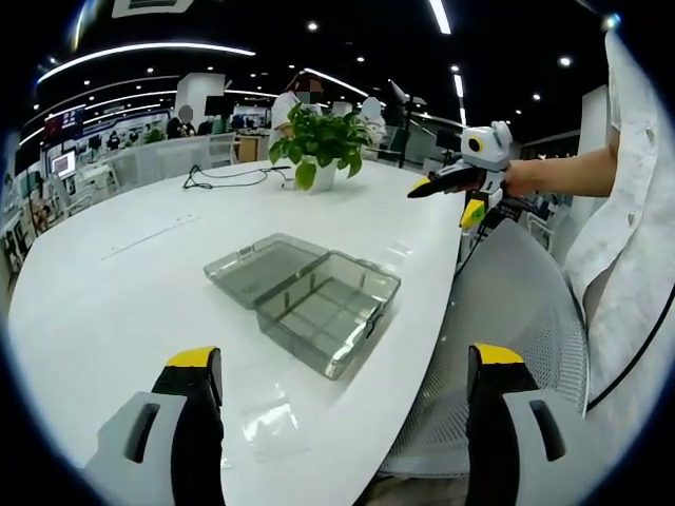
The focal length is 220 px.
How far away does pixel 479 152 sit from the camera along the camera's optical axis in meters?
0.288

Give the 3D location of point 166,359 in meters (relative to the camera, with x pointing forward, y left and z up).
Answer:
(0.169, 0.199, -0.122)

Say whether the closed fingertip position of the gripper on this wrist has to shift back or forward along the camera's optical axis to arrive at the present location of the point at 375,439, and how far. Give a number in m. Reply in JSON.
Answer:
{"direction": "forward", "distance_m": 0.033}

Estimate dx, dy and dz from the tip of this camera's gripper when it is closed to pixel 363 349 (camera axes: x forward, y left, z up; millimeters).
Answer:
(128, -21, -57)

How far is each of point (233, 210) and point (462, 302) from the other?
56.5 cm

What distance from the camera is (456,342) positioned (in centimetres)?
25.5

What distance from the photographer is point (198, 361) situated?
0.074 meters

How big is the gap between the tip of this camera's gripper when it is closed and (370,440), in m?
0.120

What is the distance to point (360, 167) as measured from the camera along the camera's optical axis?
72.6cm

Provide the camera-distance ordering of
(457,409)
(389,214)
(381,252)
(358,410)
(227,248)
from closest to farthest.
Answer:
(457,409) < (358,410) < (227,248) < (381,252) < (389,214)

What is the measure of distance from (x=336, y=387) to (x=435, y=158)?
5608 mm

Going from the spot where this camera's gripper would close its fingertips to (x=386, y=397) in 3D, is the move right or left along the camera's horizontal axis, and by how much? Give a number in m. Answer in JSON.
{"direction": "right", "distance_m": 0.042}

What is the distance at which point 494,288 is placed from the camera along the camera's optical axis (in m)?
0.274

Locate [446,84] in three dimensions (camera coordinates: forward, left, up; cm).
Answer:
(341.0, -226.7, 363.4)

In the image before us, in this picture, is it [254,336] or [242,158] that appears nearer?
[254,336]

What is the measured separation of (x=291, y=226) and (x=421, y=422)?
449 mm

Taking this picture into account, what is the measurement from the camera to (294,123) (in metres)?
0.668

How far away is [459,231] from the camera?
655mm

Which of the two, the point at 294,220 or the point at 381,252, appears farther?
the point at 294,220

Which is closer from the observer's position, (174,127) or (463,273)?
(463,273)

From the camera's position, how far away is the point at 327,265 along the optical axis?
0.334 meters

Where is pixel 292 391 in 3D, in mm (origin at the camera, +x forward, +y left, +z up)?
(184, 49, -138)

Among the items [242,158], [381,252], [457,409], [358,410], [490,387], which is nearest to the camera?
[490,387]

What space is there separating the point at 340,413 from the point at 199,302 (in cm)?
23.0

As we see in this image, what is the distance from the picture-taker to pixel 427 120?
459.0 centimetres

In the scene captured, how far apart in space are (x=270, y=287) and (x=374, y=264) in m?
0.208

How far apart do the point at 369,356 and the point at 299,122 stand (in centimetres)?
72.6
